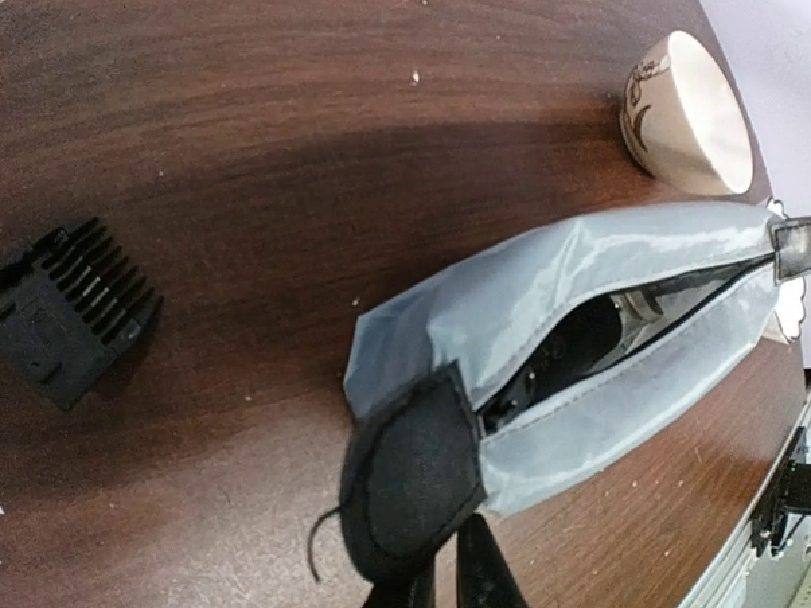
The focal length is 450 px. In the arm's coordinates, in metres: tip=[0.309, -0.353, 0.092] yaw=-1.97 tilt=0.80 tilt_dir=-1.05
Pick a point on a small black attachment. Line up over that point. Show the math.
Small black attachment: pixel (75, 304)
Spot straight below the gripper: (333, 469)
Error right in the image ≈ -0.096 m
Error up in the image ≈ 0.053 m
Image right, in the arm's axes = (cos(yaw), sin(yaw)) = (cos(-1.97), sin(-1.97)) = (-0.389, -0.921)
Image up, in the arm's axes = (-sin(yaw), cos(yaw)) = (0.921, -0.389)
Move = error right × image right + error up × image up = -0.096 × (-0.389, -0.921) + 0.053 × (0.921, -0.389) = (0.086, 0.068) m
Target = tip + move = (0.309, -0.353) + (0.086, 0.068) = (0.395, -0.285) m
Distance to move = √(0.086² + 0.068²) = 0.110 m
Lined up already (within 0.02 m)? 0.110 ≥ 0.02, so no
